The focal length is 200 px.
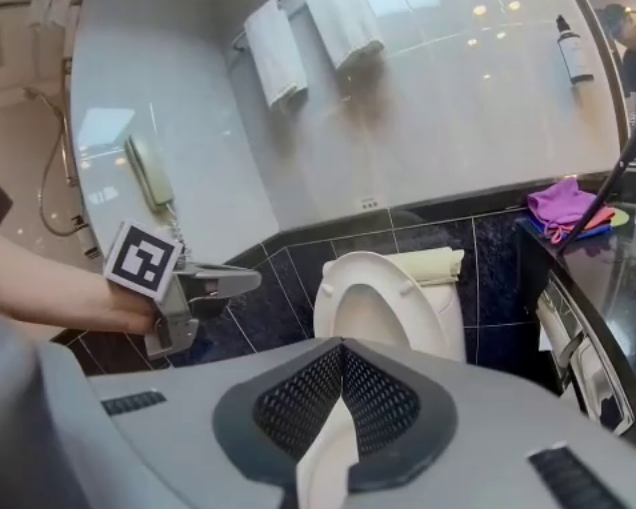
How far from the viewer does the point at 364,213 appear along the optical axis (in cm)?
60.1

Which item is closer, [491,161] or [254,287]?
[254,287]

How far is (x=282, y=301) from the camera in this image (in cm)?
81.2

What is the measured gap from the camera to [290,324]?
834 mm

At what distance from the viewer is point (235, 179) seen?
67.4 cm

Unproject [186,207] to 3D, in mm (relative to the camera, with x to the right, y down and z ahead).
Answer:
(-390, -131, 537)

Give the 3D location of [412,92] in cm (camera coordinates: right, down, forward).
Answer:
(22.7, -40.5, 37.6)

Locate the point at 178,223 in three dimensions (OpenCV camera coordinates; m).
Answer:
(-0.369, -0.075, 0.479)

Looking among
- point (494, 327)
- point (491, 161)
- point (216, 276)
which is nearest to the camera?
point (216, 276)

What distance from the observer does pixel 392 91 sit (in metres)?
0.40

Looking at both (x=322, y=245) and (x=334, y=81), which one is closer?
(x=334, y=81)

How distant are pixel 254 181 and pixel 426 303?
70.8cm

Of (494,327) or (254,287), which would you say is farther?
(494,327)

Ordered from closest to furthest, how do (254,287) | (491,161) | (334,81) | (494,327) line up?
(254,287) < (491,161) < (334,81) < (494,327)

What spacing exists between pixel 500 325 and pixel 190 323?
0.84 meters

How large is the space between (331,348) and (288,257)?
77.4 centimetres

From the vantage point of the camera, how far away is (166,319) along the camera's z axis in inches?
7.73

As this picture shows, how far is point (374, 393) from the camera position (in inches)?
3.20

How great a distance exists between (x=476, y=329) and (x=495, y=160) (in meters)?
0.56

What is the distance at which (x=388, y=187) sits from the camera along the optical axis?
0.53 meters

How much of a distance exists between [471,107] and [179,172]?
0.81 meters

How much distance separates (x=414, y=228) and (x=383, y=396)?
546 mm

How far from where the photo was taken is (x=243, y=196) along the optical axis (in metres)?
0.70
